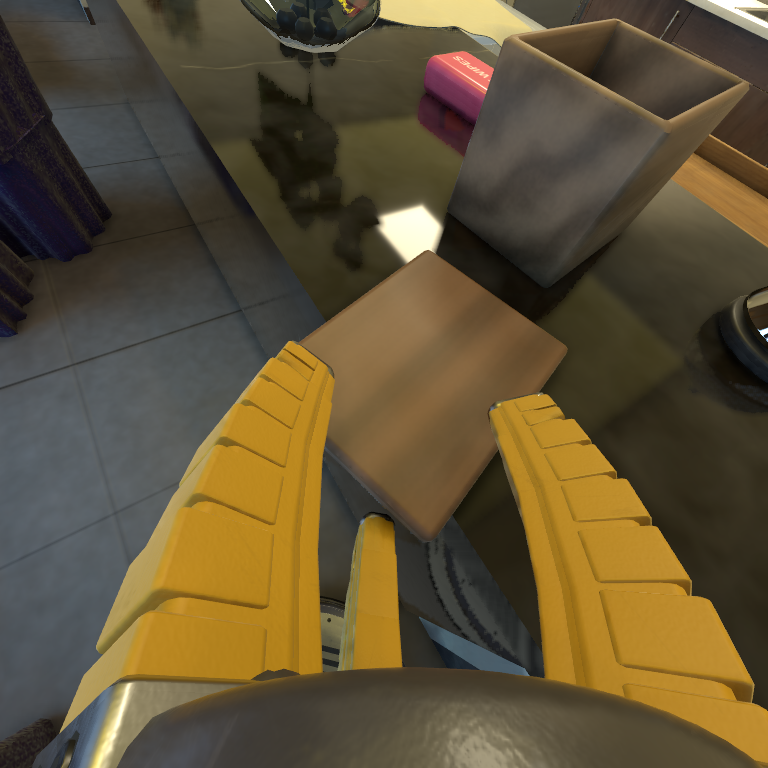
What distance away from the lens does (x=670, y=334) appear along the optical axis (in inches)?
9.23

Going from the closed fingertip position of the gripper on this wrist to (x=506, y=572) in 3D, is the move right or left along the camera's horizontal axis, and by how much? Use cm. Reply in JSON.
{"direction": "right", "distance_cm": 4.7}

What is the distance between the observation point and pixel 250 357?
1.369 metres

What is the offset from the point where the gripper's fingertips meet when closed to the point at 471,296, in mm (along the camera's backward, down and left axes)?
(-65, -77, -45)

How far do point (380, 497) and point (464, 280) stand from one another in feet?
0.448

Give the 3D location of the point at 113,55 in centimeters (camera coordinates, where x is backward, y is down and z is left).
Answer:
(-168.9, -164.1, 135.1)

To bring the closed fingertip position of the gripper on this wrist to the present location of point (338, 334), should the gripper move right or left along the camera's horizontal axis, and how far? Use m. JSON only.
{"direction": "left", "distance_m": 0.029}

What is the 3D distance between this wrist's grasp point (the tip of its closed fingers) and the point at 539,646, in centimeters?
9.6

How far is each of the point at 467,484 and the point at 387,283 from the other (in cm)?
11.6

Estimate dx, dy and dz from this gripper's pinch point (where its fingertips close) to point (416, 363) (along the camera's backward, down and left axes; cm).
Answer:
(-3.6, -3.6, -1.0)

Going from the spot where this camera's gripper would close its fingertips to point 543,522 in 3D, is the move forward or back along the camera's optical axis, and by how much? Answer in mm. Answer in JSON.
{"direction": "back", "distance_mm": 58}

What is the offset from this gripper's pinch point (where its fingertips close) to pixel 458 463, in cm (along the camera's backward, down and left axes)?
(-1.4, 0.9, -2.7)

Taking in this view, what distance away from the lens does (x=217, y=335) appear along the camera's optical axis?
1394mm

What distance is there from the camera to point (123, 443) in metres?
1.140

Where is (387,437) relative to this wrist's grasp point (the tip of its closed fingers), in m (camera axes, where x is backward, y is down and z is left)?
(-0.015, -0.002, 0.004)

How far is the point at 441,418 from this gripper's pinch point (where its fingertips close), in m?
0.033

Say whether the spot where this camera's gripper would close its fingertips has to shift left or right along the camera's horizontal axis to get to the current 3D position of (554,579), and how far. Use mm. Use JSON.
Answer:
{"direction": "right", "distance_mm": 26}

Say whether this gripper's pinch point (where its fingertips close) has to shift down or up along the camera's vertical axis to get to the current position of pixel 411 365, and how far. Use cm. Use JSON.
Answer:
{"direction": "up", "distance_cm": 3.5}

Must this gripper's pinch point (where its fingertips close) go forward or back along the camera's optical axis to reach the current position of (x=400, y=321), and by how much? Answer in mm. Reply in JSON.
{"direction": "forward", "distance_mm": 48}

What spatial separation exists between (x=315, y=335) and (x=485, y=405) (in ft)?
0.296
